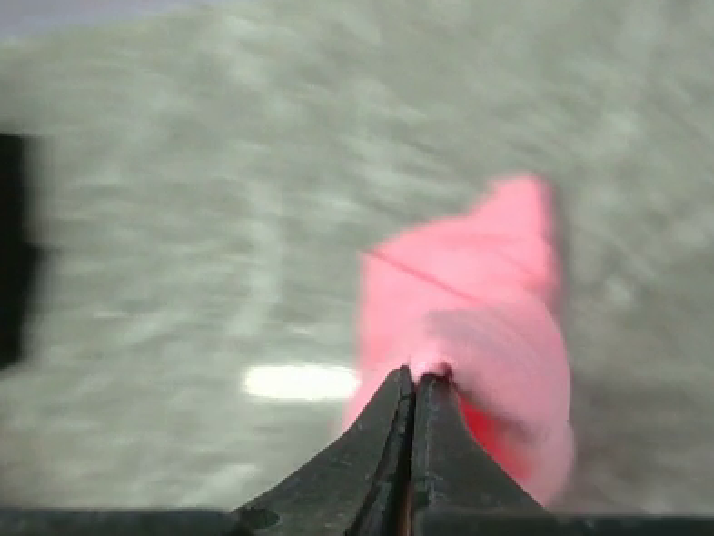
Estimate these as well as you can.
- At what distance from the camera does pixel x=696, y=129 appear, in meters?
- 0.457 meters
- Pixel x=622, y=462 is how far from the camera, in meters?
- 0.431 meters
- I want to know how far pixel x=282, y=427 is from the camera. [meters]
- 0.530 meters
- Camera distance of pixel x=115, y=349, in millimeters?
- 604 millimeters
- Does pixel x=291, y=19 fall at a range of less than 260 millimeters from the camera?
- No
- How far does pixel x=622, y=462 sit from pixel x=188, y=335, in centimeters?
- 34.2 centimeters
